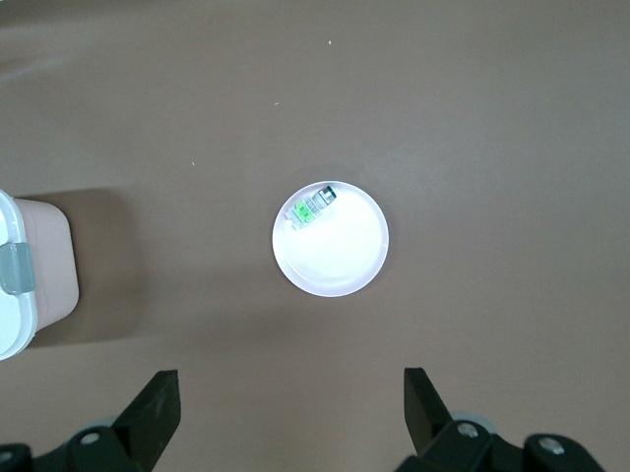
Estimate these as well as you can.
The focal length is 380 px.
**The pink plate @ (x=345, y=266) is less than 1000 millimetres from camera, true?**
Yes

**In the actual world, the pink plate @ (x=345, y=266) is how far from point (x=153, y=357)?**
36.2 centimetres

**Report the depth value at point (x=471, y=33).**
59.8 centimetres

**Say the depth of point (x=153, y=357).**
64.6 centimetres

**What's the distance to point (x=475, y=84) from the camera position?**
60.2 centimetres

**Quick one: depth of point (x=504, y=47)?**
59.7 centimetres

